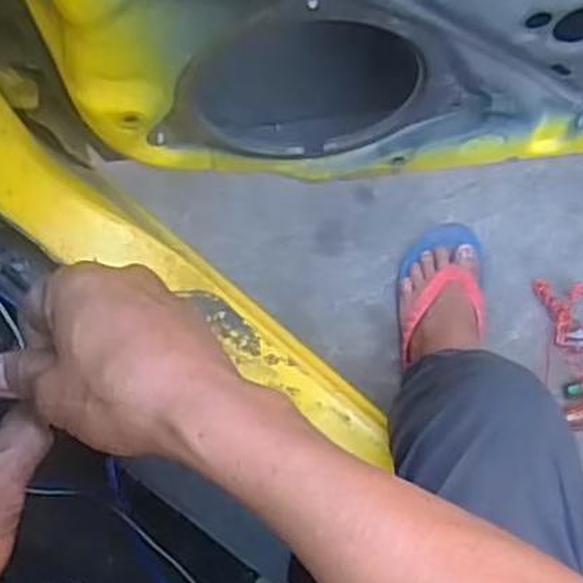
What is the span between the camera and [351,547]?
27.9cm

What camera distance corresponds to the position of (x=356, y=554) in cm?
27.7

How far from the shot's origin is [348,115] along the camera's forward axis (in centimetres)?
68.1

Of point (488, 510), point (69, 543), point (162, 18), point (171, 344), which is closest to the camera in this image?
point (171, 344)

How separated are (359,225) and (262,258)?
0.128 meters

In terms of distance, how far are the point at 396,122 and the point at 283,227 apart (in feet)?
1.266

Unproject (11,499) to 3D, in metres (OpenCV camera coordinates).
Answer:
(-0.135, 0.104, 0.395)

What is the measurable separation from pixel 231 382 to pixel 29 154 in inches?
13.12

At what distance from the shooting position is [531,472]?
401 millimetres

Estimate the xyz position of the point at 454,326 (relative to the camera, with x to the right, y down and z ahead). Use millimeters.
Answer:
(187, 40, 875)

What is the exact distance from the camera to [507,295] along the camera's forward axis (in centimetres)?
95.5

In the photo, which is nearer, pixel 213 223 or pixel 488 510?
pixel 488 510

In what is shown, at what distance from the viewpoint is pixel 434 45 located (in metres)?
0.516

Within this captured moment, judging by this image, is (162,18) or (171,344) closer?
(171,344)

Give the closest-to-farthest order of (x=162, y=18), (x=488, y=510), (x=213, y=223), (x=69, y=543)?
(x=488, y=510), (x=162, y=18), (x=69, y=543), (x=213, y=223)

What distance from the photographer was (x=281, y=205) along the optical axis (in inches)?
39.18

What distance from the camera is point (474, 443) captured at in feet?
1.376

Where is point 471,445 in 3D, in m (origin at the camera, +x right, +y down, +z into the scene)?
(0.101, 0.086, 0.420)

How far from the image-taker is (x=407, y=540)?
276 mm

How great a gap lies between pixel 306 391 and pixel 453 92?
0.808ft

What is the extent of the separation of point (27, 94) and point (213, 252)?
362 millimetres

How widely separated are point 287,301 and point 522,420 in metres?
0.546
